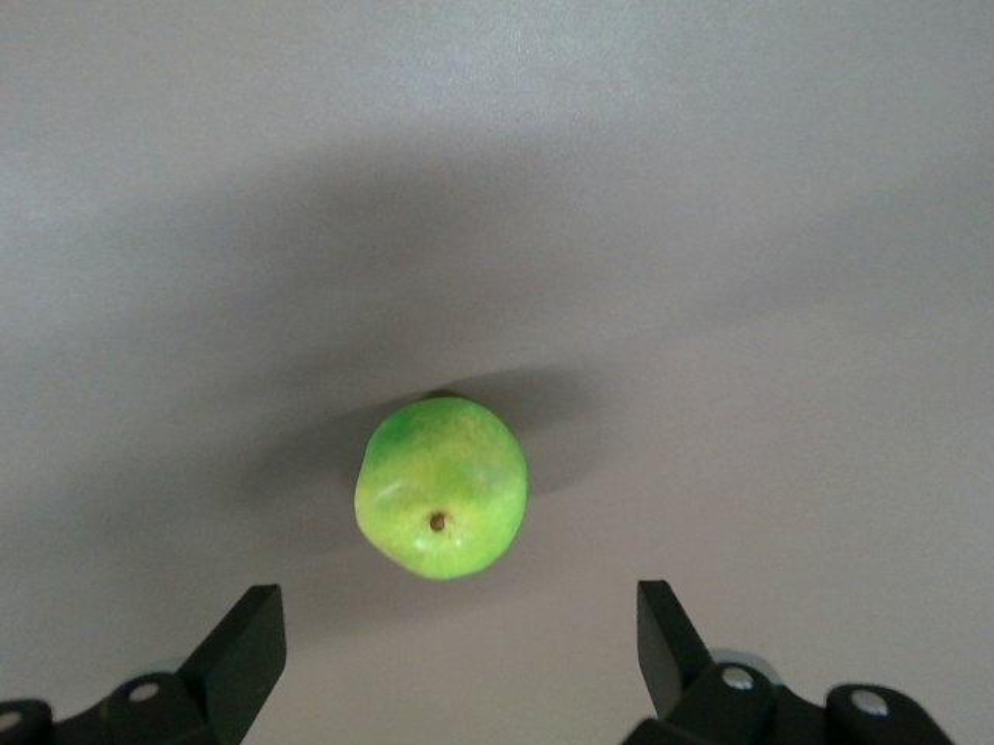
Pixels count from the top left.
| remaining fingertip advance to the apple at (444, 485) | 0.094 m |
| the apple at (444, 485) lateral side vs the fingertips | left |
